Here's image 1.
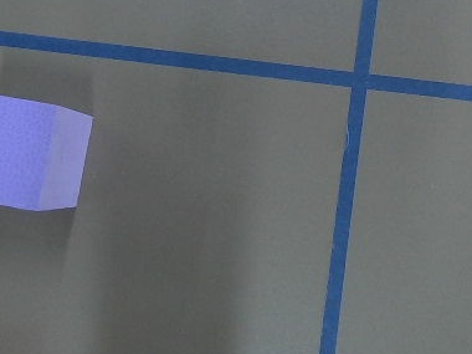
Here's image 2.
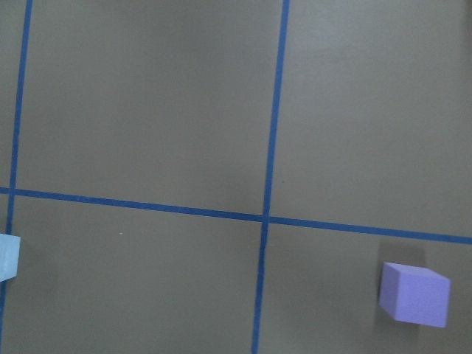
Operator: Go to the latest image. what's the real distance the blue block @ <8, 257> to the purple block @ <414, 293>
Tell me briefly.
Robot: Looks like 22.0 inches.
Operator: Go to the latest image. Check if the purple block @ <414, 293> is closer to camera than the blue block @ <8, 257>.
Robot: Yes
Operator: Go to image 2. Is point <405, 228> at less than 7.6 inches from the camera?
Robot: No
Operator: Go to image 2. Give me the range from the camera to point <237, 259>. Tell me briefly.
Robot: About 19.6 inches from the camera.
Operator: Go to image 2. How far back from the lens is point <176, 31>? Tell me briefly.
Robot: Depth: 20.2 inches.
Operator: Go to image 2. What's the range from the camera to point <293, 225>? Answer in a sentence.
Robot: It's roughly 19.4 inches from the lens.
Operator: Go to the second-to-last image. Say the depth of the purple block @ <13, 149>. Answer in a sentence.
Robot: I'd say 12.8 inches.
